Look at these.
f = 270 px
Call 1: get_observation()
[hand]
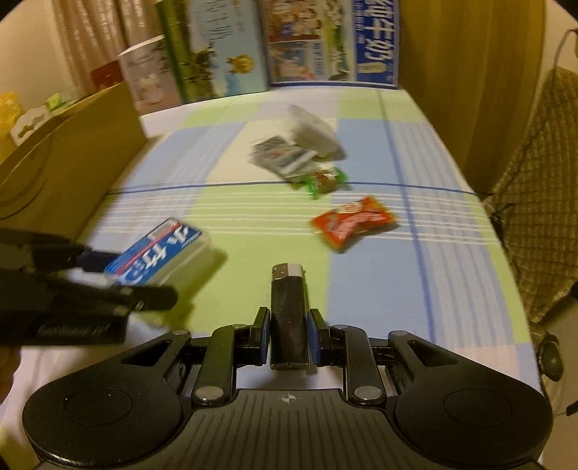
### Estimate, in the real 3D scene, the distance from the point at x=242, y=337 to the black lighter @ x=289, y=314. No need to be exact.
5 cm.

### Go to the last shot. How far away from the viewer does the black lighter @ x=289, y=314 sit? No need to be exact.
15 cm.

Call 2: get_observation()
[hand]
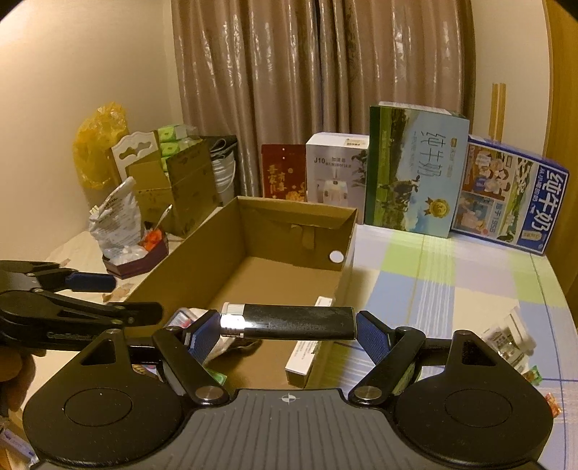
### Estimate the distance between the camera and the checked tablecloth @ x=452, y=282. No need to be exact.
43 cm.

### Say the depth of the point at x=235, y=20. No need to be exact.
114 cm.

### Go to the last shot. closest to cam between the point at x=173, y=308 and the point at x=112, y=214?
The point at x=173, y=308.

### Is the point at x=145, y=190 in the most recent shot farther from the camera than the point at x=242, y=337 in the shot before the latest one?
Yes.

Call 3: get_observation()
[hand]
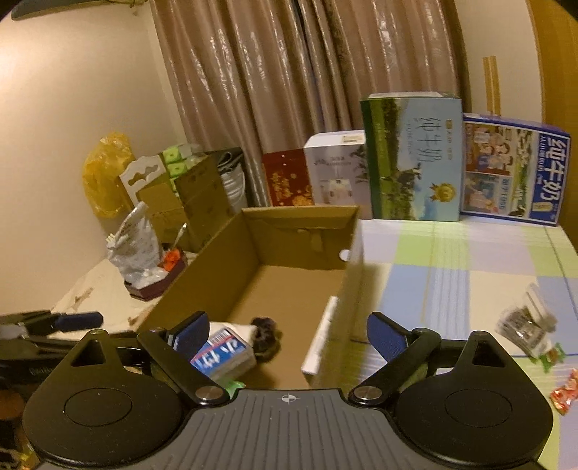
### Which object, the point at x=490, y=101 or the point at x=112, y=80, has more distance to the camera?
The point at x=112, y=80.

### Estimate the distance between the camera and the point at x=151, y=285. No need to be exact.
97 cm.

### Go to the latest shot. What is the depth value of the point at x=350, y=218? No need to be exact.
41 cm.

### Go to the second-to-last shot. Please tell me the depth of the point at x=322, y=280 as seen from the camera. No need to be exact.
46 cm.

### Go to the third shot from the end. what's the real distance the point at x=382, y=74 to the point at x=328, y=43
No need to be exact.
13 cm.

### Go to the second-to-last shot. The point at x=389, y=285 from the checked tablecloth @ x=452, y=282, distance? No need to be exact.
13 cm.

